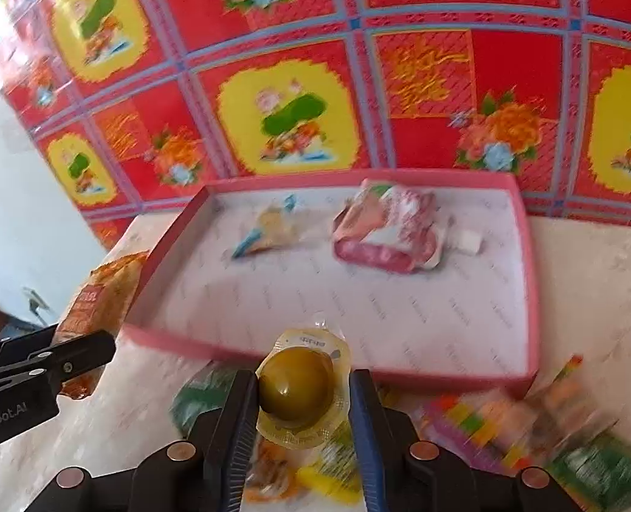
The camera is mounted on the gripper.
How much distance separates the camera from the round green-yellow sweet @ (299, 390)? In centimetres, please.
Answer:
11.2
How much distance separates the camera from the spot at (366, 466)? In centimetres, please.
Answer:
7.7
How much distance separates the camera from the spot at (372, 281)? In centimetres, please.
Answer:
25.6
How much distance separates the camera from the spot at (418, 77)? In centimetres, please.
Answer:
23.5
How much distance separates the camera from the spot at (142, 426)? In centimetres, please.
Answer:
21.2
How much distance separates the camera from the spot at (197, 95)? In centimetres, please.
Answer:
29.2
